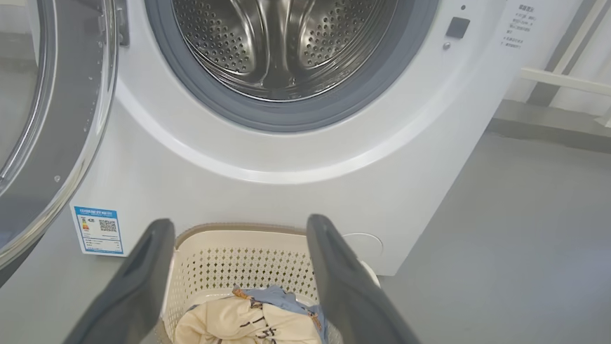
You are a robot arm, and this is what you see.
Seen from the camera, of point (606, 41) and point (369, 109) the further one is point (606, 41).
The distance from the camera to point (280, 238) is 56.0 cm.
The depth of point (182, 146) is 45.4 cm.
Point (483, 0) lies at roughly 41.1 cm from the camera.
